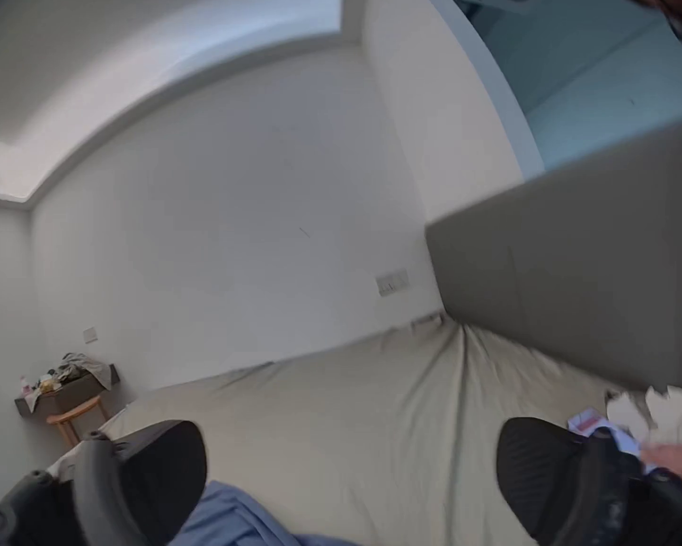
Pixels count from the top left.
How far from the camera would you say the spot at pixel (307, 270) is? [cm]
146.4cm.
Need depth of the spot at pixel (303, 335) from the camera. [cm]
146.3cm.
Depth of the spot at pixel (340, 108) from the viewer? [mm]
1464mm.
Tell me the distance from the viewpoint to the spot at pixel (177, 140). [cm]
142.6cm.
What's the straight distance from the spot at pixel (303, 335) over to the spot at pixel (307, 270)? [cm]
36.4cm.
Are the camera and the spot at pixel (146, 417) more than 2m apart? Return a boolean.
False
